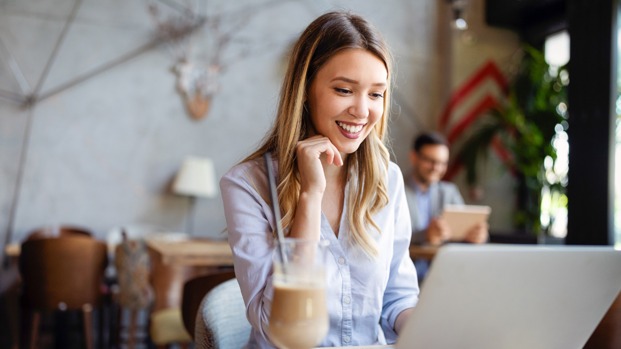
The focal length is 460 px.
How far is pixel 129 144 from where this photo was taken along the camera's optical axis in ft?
14.4

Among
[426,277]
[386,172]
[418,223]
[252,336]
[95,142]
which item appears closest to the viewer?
[426,277]

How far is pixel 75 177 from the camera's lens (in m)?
4.21

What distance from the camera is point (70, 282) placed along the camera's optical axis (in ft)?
9.47

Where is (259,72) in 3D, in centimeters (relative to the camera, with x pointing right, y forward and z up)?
(-54, 485, 109)

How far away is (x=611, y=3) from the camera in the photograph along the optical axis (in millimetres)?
2797

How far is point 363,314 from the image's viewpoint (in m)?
1.21

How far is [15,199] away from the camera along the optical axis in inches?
158

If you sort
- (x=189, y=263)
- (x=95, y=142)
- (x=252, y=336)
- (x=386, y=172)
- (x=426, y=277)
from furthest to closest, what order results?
(x=95, y=142) > (x=189, y=263) > (x=386, y=172) > (x=252, y=336) > (x=426, y=277)

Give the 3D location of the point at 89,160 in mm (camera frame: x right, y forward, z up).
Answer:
(-2067, 4258, 129)

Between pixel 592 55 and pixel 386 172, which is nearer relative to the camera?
pixel 386 172

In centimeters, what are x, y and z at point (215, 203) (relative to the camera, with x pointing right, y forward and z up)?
(-97, 467, -29)

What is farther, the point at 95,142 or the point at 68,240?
the point at 95,142

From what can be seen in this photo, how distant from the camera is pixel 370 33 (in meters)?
1.24

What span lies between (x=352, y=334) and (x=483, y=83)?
15.5 feet

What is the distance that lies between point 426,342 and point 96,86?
14.2ft

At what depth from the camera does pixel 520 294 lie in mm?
738

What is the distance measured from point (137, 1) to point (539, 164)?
13.9 ft

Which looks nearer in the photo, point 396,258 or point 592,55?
point 396,258

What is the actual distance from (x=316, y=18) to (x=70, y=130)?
368 cm

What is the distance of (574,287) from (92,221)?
428 centimetres

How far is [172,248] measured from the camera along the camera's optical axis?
113 inches

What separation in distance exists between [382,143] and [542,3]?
436 cm
